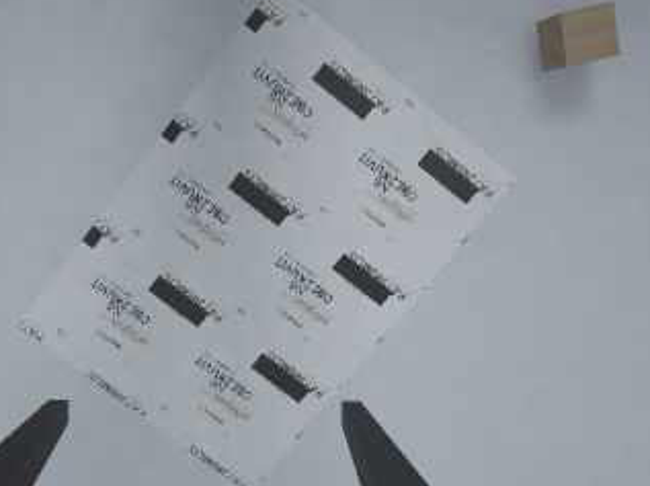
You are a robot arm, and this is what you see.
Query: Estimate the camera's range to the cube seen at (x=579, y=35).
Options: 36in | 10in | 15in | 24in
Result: 15in
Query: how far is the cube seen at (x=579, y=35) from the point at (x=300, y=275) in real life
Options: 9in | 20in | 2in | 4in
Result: 9in
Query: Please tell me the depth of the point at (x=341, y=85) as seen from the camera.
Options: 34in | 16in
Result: 16in
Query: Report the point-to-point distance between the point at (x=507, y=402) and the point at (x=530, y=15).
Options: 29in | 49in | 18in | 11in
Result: 11in
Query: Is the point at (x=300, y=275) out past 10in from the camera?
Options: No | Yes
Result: Yes
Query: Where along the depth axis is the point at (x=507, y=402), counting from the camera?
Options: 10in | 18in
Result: 18in
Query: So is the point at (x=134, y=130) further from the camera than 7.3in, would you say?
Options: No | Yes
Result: Yes
